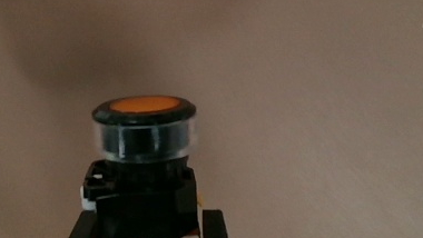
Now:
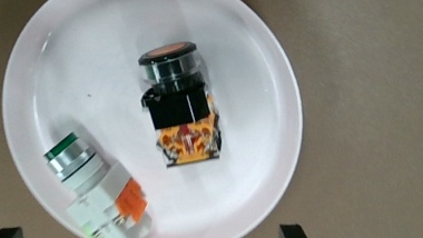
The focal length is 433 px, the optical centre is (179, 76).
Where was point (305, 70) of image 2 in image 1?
out of view
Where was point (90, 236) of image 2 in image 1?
out of view
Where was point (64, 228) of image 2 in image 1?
out of view
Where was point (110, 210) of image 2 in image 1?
out of view
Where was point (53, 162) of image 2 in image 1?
out of view
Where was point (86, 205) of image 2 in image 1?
out of view
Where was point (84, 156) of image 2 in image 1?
out of view
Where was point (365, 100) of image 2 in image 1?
out of view
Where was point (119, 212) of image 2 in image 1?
out of view
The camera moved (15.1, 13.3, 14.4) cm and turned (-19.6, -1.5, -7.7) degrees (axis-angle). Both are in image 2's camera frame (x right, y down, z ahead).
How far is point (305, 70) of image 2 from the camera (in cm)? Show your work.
In image 1: out of view, so can't triangulate
Estimated depth ≈ 25.7 cm
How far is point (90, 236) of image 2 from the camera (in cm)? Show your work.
In image 1: out of view, so can't triangulate
Estimated depth ≈ 26.3 cm
